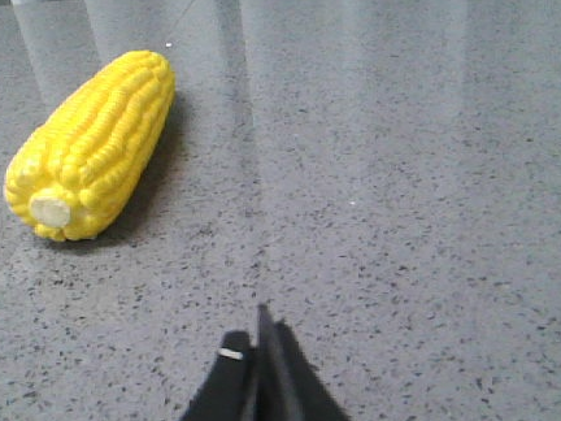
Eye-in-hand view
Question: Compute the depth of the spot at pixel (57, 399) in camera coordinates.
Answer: 20.2 centimetres

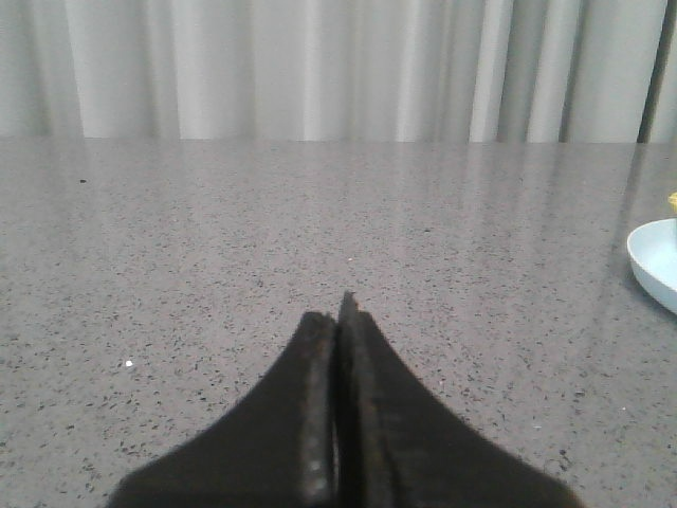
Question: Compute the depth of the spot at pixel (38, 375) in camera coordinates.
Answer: 24.9 centimetres

